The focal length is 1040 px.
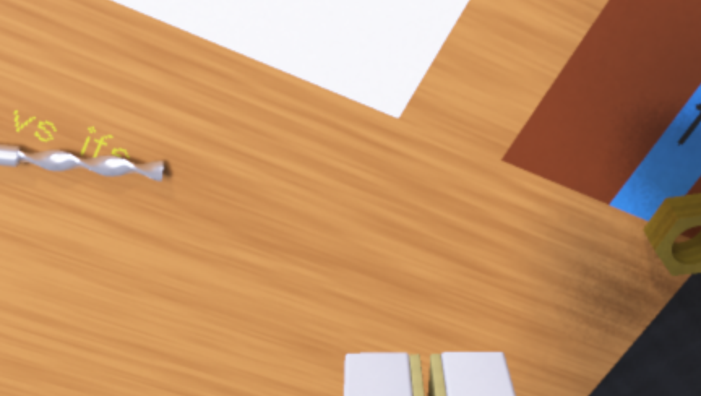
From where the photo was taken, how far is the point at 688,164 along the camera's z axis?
275 mm

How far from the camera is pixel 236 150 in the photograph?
26.0 cm

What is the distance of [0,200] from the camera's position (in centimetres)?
26.2

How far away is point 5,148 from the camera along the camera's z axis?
0.250 meters

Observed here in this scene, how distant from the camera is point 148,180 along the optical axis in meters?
0.263

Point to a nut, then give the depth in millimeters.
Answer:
[696,247], 286 millimeters
